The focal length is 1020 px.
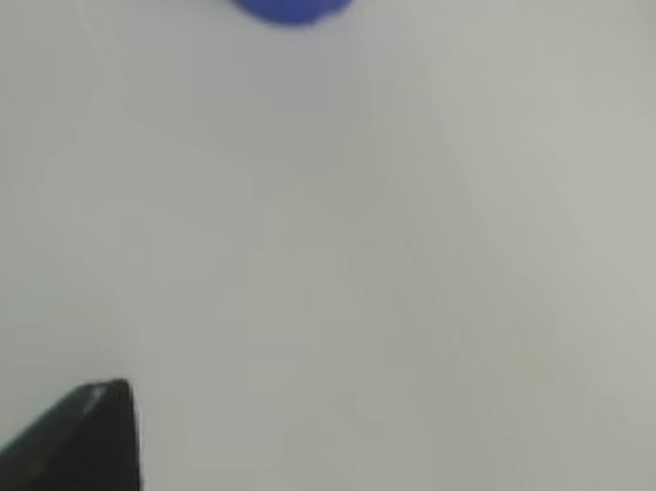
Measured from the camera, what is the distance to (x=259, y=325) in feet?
1.066

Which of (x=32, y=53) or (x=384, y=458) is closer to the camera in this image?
(x=384, y=458)

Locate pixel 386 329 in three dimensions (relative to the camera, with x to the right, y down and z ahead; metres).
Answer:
(0.019, 0.027, 0.326)

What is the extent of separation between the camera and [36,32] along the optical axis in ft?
1.179

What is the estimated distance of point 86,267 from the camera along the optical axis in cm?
32.9

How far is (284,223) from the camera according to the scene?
33.7 cm

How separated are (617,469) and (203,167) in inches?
6.44

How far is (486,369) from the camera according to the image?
1.060 ft

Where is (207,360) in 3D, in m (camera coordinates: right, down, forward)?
(-0.037, 0.035, 0.320)

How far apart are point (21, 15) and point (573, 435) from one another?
0.768 ft

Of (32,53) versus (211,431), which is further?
(32,53)

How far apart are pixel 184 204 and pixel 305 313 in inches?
2.13

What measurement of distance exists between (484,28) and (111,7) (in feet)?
0.440

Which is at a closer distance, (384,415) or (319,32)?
(384,415)

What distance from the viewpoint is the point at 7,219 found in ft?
1.095

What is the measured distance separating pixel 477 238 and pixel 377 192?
37mm

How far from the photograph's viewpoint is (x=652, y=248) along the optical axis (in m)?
0.340

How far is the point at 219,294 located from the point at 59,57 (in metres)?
0.103

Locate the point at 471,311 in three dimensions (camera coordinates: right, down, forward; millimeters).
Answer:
(46, 21, 330)

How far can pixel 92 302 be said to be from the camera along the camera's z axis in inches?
12.80

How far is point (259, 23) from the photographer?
365 millimetres
